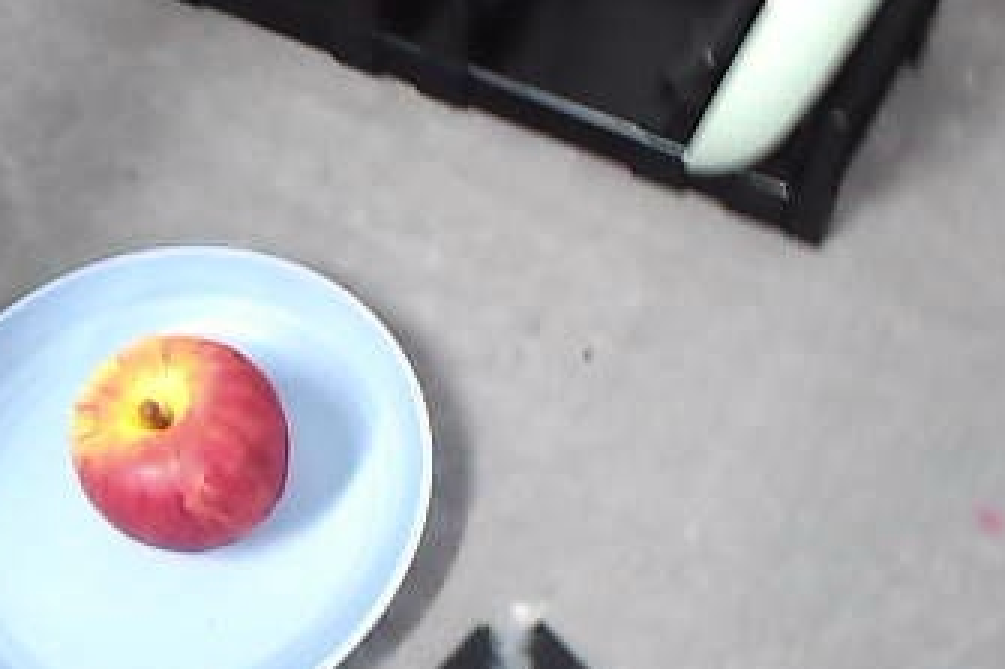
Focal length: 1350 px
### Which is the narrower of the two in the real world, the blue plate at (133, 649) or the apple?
the apple

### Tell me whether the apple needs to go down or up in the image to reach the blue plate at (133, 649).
down

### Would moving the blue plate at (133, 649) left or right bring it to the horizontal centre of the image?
right

